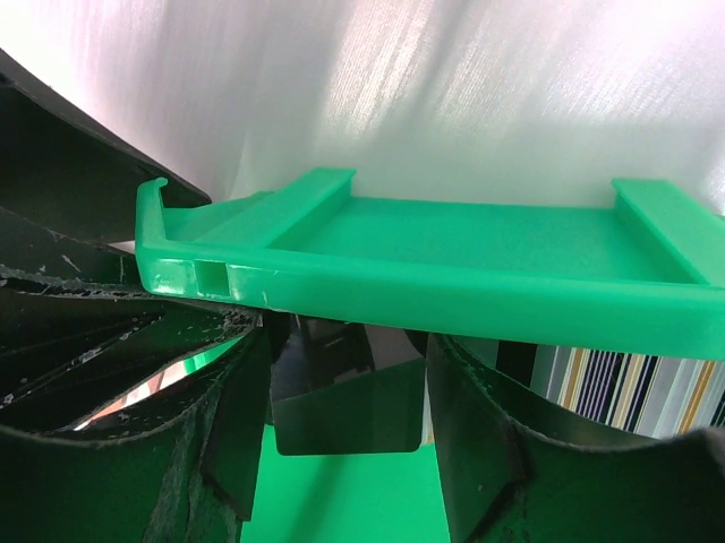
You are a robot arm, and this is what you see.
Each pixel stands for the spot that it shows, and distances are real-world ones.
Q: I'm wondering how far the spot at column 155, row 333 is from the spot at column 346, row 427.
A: Best guess: 65 mm.
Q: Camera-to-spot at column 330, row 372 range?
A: Approximately 136 mm.
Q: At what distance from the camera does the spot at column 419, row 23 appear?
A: The depth is 125 mm.
